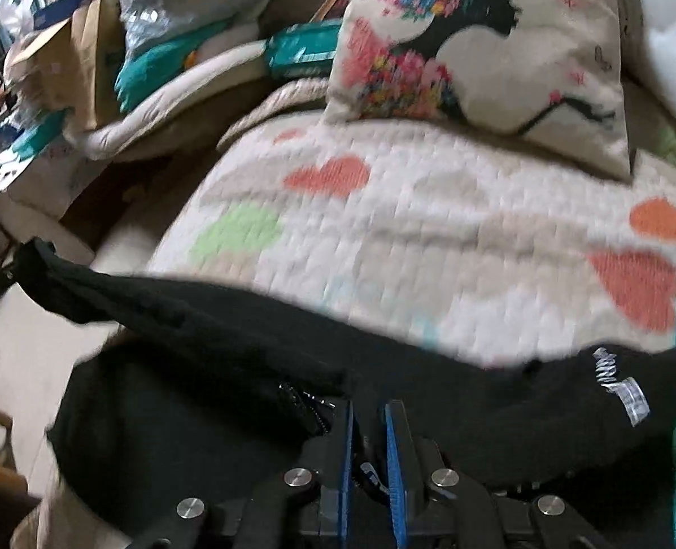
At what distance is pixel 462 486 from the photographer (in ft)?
0.215

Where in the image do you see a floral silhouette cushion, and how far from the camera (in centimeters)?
[482, 43], 27.2 centimeters

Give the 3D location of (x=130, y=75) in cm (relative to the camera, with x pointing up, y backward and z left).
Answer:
(39.8, -50.5, 40.6)

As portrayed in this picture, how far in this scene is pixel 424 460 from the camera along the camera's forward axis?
0.255 ft

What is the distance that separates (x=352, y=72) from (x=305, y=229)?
0.702 feet

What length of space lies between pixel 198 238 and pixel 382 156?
214 millimetres

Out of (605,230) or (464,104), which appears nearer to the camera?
(605,230)

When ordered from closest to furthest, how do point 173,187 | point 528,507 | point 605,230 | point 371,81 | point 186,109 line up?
point 528,507 → point 605,230 → point 371,81 → point 186,109 → point 173,187

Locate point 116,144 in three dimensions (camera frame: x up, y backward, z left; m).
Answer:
(0.285, -0.583, 0.462)

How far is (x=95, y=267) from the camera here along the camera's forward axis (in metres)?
0.970

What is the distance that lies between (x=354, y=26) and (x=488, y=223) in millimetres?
291

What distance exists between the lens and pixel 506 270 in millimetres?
250

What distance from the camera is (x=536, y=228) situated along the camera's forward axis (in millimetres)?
253

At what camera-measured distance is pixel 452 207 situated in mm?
287

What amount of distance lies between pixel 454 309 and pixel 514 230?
0.286ft

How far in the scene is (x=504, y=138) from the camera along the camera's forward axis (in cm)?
33.6

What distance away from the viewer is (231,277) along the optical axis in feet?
0.985

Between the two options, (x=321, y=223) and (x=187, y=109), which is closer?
(x=321, y=223)
